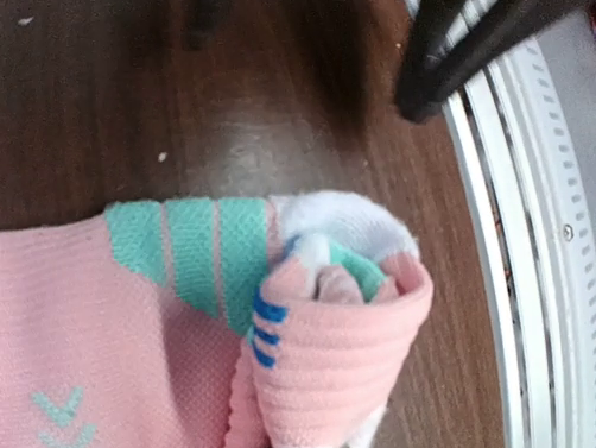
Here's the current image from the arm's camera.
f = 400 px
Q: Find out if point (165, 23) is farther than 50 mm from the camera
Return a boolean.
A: True
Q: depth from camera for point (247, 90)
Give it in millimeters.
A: About 119 mm
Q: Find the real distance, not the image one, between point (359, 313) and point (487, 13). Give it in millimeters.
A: About 89 mm
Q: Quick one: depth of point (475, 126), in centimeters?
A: About 17.2 cm
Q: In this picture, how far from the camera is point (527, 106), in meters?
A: About 0.198 m
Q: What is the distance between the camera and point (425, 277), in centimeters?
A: About 9.1 cm
